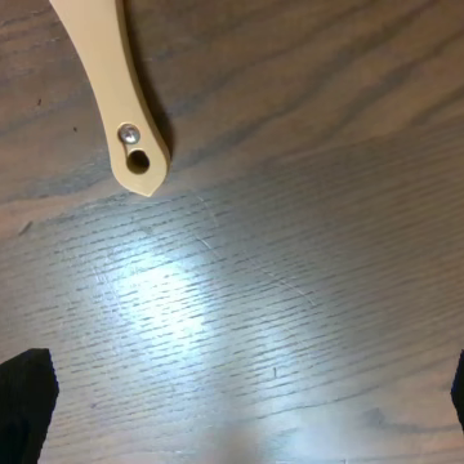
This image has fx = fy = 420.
how far left or right do the fingers have to go to be in line with the beige handle at [93, 18]
Report lengths in centimeters. Digits only. Positive means right. Answer: -6.2
Tell me whether the jaws would still fall short of the beige handle at [93, 18] once pushed 5 centimetres along their axis. (yes/no) Answer: yes
As seen by the hand camera, should the hand move up or down to line up on the beige handle at [93, 18]? Answer: up
